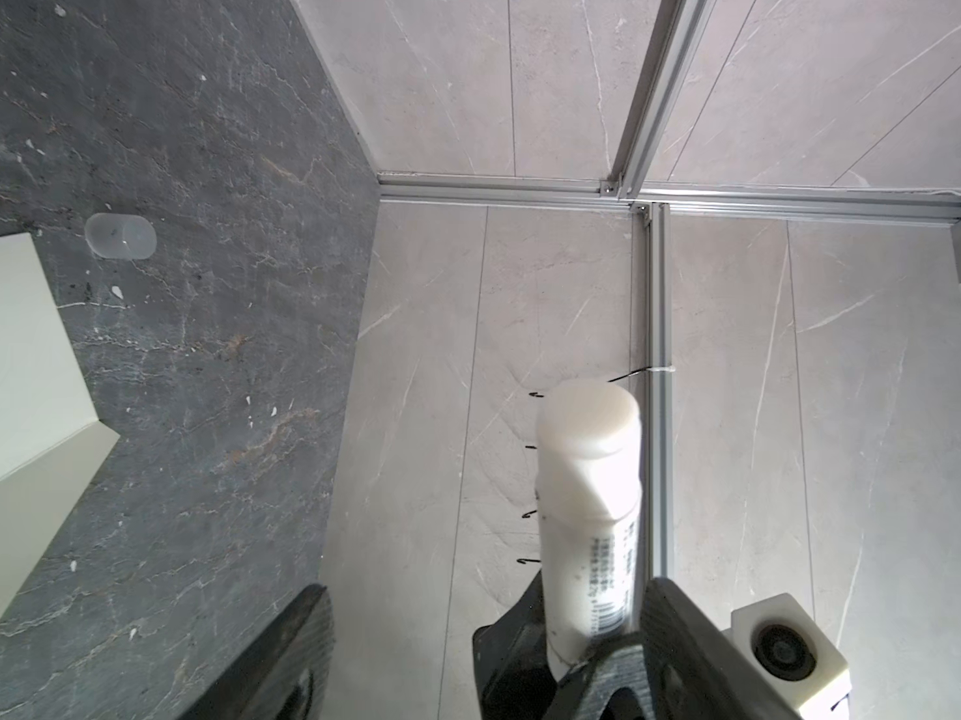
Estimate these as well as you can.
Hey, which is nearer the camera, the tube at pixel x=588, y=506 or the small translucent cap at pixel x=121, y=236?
Pretty sure it's the tube.

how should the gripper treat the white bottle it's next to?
Grip it gently around the body and keep it steady so it doesn't slip or get squashed.

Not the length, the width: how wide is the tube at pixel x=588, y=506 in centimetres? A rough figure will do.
Around 2 centimeters across.

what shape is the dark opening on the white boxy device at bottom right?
round

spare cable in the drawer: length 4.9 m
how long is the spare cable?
4.9 m

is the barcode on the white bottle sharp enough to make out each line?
No, the bottle is a bit blurry and the barcode lines aren't crisp.

